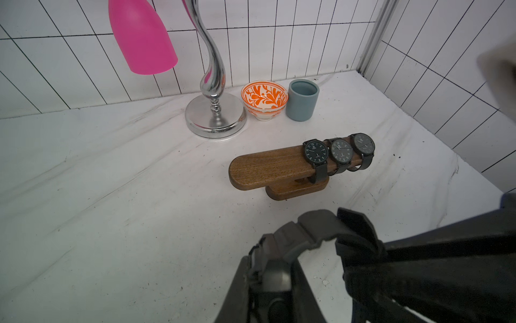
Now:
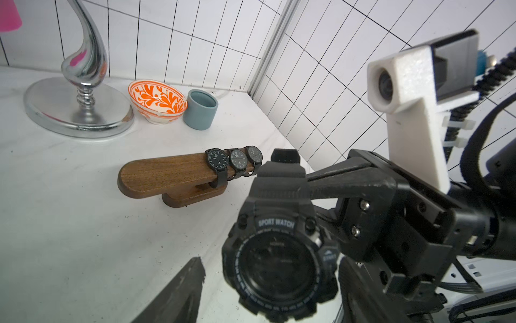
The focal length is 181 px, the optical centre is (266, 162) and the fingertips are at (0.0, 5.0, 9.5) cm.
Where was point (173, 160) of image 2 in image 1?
[271, 154]
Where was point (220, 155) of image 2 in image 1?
[318, 147]
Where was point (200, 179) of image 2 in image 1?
[297, 174]
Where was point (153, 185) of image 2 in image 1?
[254, 179]
